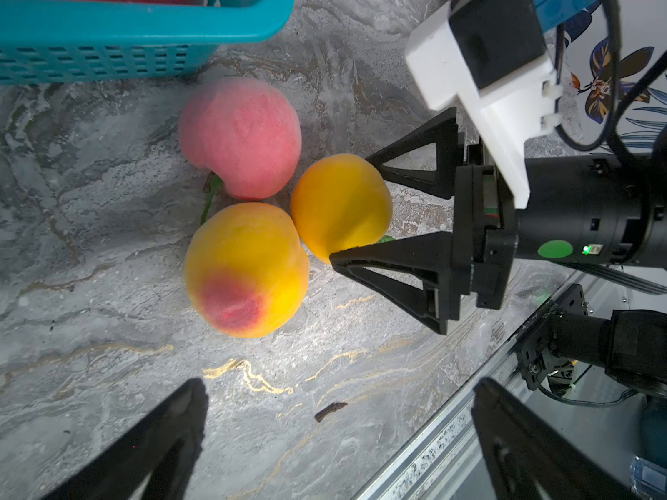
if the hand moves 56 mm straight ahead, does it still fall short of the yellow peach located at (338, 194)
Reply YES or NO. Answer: YES
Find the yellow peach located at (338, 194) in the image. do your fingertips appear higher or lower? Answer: The fingertips are lower in the image.
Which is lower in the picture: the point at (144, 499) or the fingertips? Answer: In the picture, the point at (144, 499) appears lower than the fingertips.
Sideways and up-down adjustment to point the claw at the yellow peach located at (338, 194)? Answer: Move the gripper 3 mm left and 27 mm up.
